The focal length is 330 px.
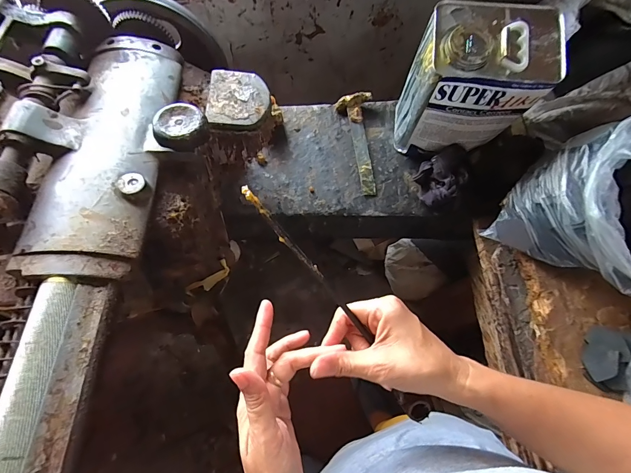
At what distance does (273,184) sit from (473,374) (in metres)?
0.447

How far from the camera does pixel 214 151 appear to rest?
0.471 meters

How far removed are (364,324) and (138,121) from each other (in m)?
0.336

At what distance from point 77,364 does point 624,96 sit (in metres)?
1.034

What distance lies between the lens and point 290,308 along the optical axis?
4.344 ft

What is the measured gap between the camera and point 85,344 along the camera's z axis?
11.21 inches

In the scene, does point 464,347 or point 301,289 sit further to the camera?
point 301,289

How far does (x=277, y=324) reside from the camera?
1312 mm

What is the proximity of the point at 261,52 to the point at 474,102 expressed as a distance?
0.672 m

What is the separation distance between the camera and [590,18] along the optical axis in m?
0.707

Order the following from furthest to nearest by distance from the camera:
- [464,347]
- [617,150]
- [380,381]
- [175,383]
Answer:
[175,383] → [464,347] → [617,150] → [380,381]

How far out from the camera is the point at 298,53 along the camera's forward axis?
91.4 cm

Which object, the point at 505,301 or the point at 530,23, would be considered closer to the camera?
the point at 530,23

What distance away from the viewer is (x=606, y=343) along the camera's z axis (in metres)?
0.436

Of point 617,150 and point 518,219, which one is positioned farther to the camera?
point 518,219

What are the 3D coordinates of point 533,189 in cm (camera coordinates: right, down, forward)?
(29.7, -6.4, 45.4)

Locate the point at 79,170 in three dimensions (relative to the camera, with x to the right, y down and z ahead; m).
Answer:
(-0.244, -0.068, 0.344)

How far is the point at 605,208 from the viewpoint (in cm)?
35.0

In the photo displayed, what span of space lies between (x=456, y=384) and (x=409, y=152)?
44.2 centimetres

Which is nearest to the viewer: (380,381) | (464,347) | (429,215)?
(380,381)

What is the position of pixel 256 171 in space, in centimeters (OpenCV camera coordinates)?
(-10.9, -12.0, 61.5)

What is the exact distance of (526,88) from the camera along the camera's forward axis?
0.405 meters

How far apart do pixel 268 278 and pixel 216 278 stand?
2.836 feet
